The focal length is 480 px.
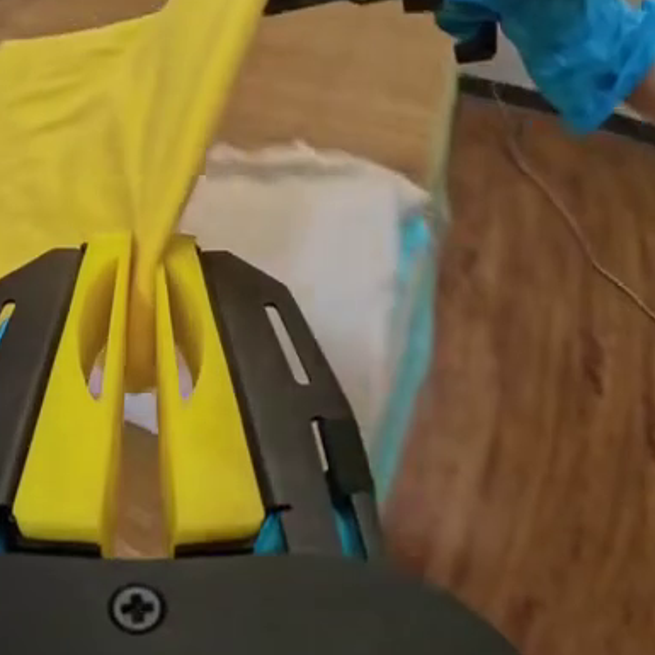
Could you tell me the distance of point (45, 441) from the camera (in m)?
0.07

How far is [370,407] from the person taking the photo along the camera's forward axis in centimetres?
35.8

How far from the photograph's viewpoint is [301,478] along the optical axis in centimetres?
7.5

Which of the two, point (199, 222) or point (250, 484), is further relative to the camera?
point (199, 222)

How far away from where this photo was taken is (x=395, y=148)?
2.139ft

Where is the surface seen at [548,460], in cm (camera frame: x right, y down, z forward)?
(50.6, 29.9, 105.1)

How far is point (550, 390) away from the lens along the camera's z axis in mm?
1125

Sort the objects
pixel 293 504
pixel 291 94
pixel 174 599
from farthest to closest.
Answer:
1. pixel 291 94
2. pixel 293 504
3. pixel 174 599

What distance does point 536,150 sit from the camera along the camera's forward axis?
1489 mm

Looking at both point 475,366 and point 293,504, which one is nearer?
point 293,504

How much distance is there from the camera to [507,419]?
3.557 feet

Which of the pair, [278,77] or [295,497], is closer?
[295,497]

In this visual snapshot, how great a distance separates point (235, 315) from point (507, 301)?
1226 mm

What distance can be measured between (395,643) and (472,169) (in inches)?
60.26

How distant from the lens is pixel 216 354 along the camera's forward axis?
89 mm

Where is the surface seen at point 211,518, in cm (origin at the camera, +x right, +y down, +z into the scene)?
(-1.5, 2.8, 6.8)

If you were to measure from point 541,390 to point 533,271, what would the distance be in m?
0.33

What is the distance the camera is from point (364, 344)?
1.214ft

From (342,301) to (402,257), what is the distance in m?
0.14

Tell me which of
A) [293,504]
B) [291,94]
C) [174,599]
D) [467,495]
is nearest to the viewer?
[174,599]

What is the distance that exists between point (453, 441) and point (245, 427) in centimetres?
103.9

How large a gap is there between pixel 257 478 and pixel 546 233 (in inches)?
56.90

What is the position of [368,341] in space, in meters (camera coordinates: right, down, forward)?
(0.031, 0.010, 0.372)
